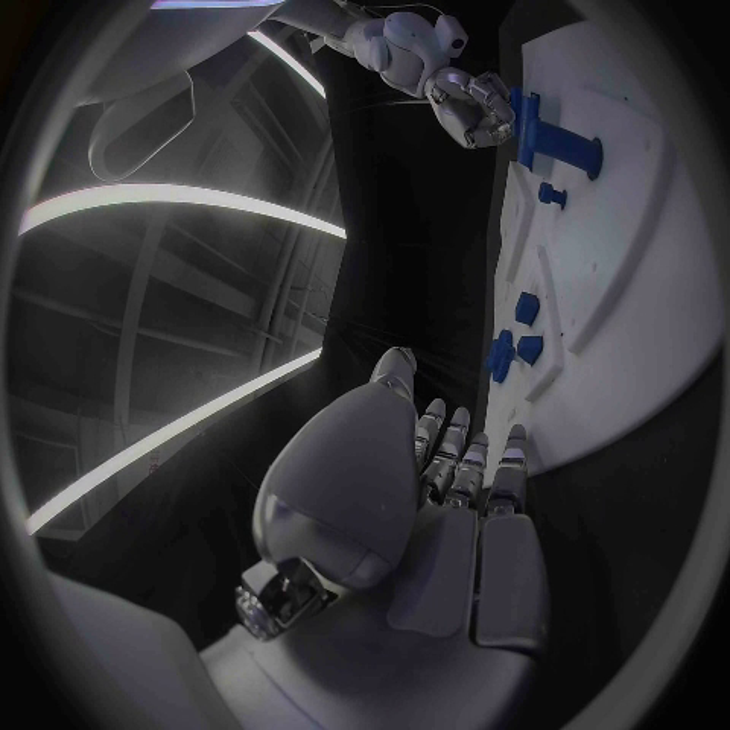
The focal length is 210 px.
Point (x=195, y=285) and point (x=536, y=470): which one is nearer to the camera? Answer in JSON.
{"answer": "point (x=536, y=470)"}

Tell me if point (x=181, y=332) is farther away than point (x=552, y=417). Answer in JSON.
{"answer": true}

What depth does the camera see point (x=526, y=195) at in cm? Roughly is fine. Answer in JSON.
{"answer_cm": 14}

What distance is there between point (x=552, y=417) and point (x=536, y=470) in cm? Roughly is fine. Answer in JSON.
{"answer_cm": 3}

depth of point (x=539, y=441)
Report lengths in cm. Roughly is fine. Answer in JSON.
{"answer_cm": 10}

